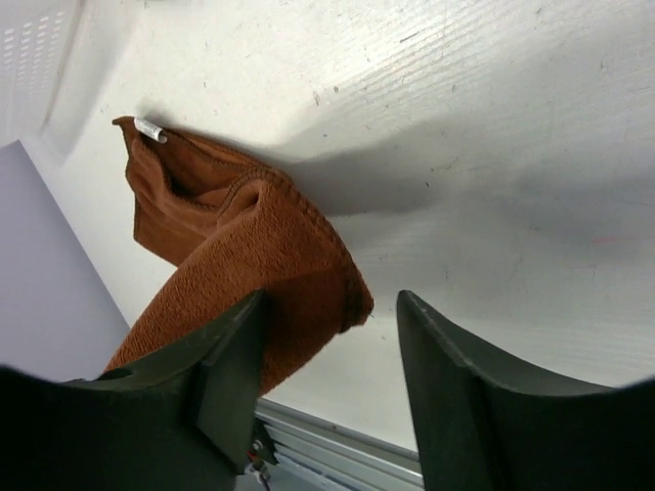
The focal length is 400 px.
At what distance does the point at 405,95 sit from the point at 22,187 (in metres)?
0.734

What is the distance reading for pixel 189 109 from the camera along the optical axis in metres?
0.297

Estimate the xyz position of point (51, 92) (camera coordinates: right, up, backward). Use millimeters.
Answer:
(-307, 172, -430)

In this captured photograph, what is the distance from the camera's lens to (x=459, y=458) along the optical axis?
7.9 centimetres

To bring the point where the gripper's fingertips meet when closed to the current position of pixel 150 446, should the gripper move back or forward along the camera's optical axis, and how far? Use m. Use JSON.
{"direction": "back", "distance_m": 0.090}

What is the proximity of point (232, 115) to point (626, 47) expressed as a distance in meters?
0.216

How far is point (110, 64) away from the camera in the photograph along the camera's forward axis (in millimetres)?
341

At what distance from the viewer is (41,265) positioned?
0.672 metres

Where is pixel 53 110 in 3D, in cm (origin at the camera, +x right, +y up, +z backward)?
(-33.6, 16.8, -47.4)

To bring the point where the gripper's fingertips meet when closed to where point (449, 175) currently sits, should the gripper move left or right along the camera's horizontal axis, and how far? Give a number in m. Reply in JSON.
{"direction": "right", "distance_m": 0.055}

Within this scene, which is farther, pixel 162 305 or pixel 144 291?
pixel 144 291

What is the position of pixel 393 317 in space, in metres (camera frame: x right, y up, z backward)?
(0.037, -0.042, -0.258)

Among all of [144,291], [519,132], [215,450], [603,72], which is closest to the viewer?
[215,450]

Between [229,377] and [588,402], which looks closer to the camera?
[588,402]

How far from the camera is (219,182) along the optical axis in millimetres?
287

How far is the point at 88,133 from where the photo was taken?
1.443 ft

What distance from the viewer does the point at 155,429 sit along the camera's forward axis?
0.193 ft

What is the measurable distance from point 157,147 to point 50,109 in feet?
0.860

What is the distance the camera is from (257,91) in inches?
9.59

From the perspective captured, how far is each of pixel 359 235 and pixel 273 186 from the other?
90 mm

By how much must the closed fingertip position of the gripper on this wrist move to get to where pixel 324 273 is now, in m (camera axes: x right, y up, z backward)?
(-0.003, 0.010, -0.003)

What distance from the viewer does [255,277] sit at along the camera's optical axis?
14.9 cm

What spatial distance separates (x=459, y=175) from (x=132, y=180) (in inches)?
11.59

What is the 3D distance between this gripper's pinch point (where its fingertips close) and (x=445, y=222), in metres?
0.083

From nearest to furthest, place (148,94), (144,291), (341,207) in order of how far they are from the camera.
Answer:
(341,207) < (148,94) < (144,291)

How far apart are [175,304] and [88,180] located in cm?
45.3

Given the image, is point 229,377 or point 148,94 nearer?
point 229,377
